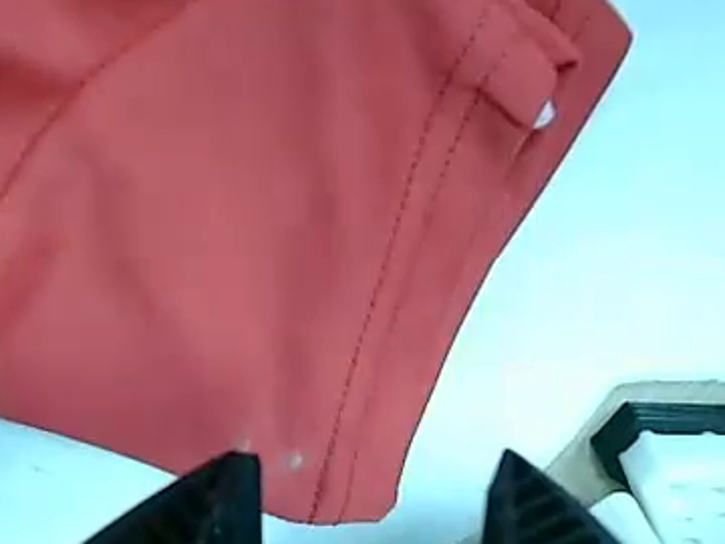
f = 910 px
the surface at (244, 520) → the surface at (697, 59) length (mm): 130
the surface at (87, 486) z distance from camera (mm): 212
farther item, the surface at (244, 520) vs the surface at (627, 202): surface at (627, 202)
